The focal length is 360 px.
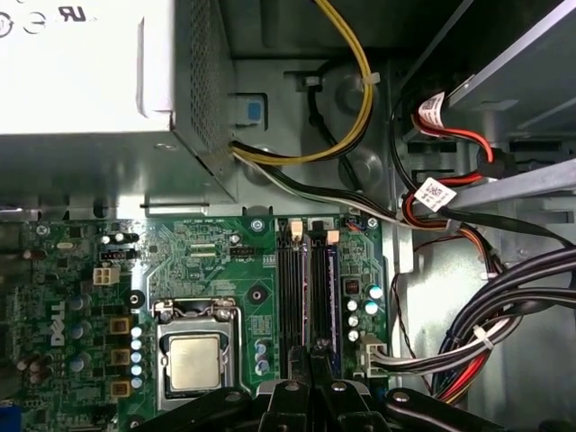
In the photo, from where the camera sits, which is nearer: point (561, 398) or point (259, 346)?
point (259, 346)

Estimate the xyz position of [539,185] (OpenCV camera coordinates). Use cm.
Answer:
(7.8, -1.1, 10.9)

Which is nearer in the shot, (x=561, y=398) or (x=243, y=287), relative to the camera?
(x=243, y=287)

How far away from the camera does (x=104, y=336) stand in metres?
0.21

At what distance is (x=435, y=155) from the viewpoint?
237 millimetres

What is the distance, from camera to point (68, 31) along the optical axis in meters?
0.08

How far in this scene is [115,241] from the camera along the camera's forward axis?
8.55 inches

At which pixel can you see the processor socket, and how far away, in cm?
(193, 359), 21.1 cm

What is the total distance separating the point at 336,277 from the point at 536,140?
0.549 feet

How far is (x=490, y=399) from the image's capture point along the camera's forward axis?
9.50 inches

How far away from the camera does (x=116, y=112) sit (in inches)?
3.28

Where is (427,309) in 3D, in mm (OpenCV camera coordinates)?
(95, 60, 240)

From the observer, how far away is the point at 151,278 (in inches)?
8.63

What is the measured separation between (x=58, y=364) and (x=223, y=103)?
0.18m

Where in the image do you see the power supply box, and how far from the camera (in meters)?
[90,72], 0.083 meters

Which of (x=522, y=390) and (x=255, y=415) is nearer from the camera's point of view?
(x=255, y=415)

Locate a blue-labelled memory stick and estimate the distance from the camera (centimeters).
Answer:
(331, 289), 21.3 centimeters

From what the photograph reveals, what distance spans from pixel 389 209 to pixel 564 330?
0.15 metres

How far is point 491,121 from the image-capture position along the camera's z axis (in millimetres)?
199

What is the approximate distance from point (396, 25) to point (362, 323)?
0.18 meters
